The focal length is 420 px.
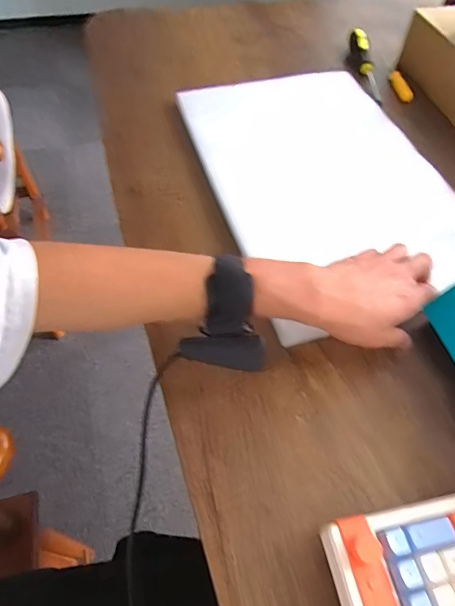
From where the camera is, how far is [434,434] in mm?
368

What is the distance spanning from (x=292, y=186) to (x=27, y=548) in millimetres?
618

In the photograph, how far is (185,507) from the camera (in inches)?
40.38

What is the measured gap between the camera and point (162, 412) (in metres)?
1.111

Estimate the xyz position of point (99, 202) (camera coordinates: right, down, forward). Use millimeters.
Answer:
(-489, -386, 1596)

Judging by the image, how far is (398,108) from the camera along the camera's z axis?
2.289 ft

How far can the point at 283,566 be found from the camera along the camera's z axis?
310 millimetres

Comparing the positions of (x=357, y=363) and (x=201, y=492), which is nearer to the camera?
(x=201, y=492)

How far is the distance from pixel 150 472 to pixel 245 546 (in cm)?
80.2

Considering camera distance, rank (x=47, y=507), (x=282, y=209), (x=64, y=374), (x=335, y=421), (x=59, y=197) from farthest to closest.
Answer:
(x=59, y=197)
(x=64, y=374)
(x=47, y=507)
(x=282, y=209)
(x=335, y=421)

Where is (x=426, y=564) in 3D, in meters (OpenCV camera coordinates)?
(0.136, 0.179, 0.286)

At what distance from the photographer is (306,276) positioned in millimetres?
327

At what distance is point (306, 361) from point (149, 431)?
0.781 m

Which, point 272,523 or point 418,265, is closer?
point 272,523

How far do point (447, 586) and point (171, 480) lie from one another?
0.866 m

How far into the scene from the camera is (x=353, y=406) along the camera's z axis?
384mm

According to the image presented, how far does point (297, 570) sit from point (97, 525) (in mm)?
834

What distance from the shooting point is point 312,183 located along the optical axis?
63.2cm

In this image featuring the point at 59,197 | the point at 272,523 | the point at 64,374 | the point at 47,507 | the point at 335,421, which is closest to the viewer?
the point at 272,523

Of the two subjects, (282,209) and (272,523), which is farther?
(282,209)

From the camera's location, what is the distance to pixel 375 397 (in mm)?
389

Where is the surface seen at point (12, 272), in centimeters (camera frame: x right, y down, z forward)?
(-14.4, -2.1, 28.0)

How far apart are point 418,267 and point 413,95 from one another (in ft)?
1.459
